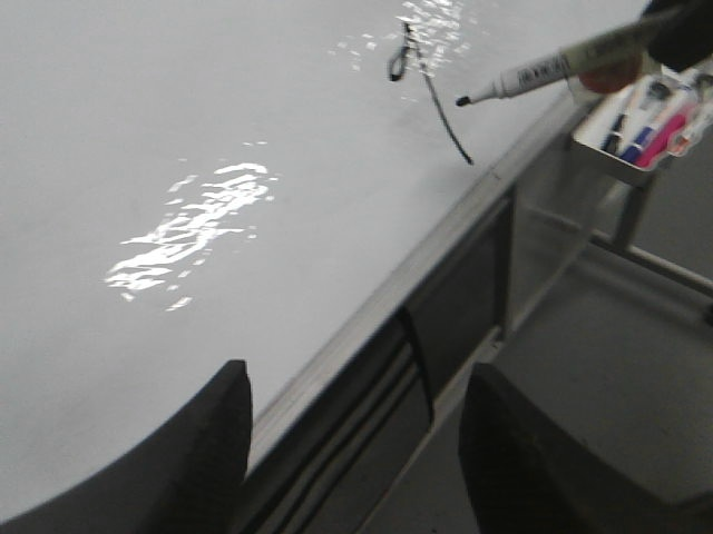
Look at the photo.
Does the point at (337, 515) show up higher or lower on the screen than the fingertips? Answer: lower
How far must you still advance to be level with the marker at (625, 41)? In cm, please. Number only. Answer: 17.2
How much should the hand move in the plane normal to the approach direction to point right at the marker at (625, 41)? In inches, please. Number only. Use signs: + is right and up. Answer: [+5.0, +2.8]
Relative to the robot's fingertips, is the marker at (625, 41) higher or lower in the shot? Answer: higher
